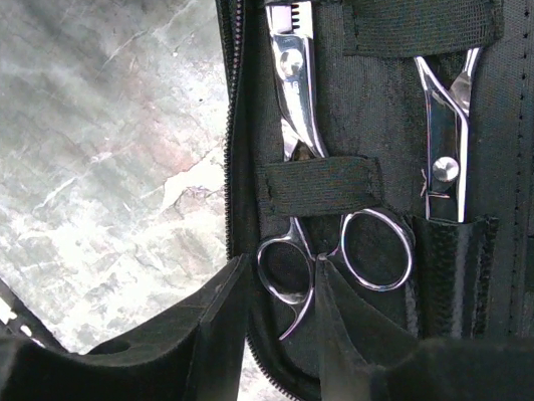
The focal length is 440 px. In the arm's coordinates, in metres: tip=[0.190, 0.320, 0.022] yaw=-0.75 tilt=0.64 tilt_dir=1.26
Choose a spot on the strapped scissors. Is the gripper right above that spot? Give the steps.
Strapped scissors: pixel (288, 17)
Going straight down, the gripper lands at: (289, 258)
Offset right in the picture ≈ 0.002 m
Offset up in the picture ≈ 0.080 m
Picture right, in the arm's axes = (cos(yaw), sin(yaw)) = (cos(-0.75), sin(-0.75)) = (0.732, -0.682)
Picture up, in the arm's axes = (-sin(yaw), cos(yaw)) = (0.682, 0.732)
Move = offset right × picture right + offset up × picture up = 0.002 × (0.732, -0.682) + 0.080 × (0.682, 0.732) = (0.056, 0.057) m
Goal = tip + move = (0.190, 0.320) + (0.056, 0.057) = (0.246, 0.377) m
Distance to move = √(0.056² + 0.057²) = 0.080 m
Lined up (within 0.02 m)? 0.080 ≥ 0.02, so no
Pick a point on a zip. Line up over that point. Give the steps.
Zip: pixel (235, 27)
Going straight down, the gripper lands at: (289, 258)
Offset right in the picture ≈ -0.017 m
Offset up in the picture ≈ 0.078 m
Picture right, in the arm's axes = (cos(yaw), sin(yaw)) = (cos(-0.75), sin(-0.75)) = (0.732, -0.682)
Picture up, in the arm's axes = (-sin(yaw), cos(yaw)) = (0.682, 0.732)
Move = offset right × picture right + offset up × picture up = -0.017 × (0.732, -0.682) + 0.078 × (0.682, 0.732) = (0.041, 0.069) m
Goal = tip + move = (0.190, 0.320) + (0.041, 0.069) = (0.231, 0.389) m
Distance to move = √(0.041² + 0.069²) = 0.080 m
Lined up to begin with (within 0.02 m)? 0.080 ≥ 0.02, so no
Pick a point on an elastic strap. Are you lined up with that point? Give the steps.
Elastic strap: pixel (427, 17)
Going straight down, the gripper lands at: (289, 258)
Offset right in the picture ≈ 0.042 m
Offset up in the picture ≈ 0.078 m
Picture right, in the arm's axes = (cos(yaw), sin(yaw)) = (cos(-0.75), sin(-0.75)) = (0.732, -0.682)
Picture up, in the arm's axes = (-sin(yaw), cos(yaw)) = (0.682, 0.732)
Move = offset right × picture right + offset up × picture up = 0.042 × (0.732, -0.682) + 0.078 × (0.682, 0.732) = (0.084, 0.028) m
Goal = tip + move = (0.190, 0.320) + (0.084, 0.028) = (0.274, 0.348) m
Distance to move = √(0.084² + 0.028²) = 0.089 m
Lined up (within 0.02 m)? 0.089 ≥ 0.02, so no
